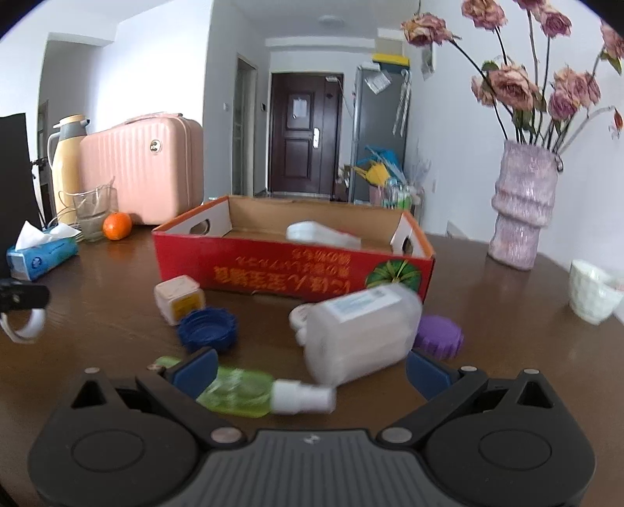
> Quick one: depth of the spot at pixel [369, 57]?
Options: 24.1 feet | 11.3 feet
11.3 feet
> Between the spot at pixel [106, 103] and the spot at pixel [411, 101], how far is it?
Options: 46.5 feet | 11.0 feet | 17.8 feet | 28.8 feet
11.0 feet
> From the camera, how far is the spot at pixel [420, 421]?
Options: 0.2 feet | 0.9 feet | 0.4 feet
0.2 feet
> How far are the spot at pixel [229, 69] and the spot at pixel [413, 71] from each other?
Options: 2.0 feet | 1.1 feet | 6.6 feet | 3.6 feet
6.6 feet
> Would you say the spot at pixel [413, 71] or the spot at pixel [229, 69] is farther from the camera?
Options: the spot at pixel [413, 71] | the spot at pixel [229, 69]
the spot at pixel [229, 69]
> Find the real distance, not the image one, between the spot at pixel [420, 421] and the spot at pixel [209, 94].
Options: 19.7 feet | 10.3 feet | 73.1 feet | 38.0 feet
10.3 feet
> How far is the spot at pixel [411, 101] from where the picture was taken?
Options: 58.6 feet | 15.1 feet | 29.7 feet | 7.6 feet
7.6 feet
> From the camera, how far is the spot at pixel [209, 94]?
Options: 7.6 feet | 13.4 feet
7.6 feet
